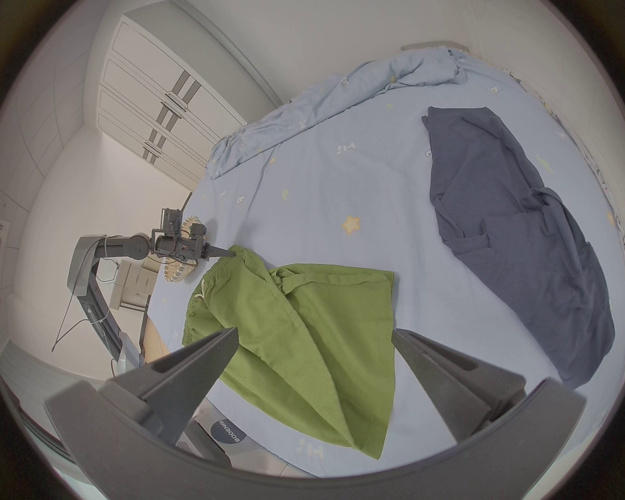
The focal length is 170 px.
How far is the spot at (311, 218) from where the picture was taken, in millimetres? 353
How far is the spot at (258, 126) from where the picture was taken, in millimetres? 684
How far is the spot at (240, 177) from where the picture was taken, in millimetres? 672
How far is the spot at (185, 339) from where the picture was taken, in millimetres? 377
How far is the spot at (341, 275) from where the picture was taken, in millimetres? 259
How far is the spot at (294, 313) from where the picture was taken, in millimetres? 264
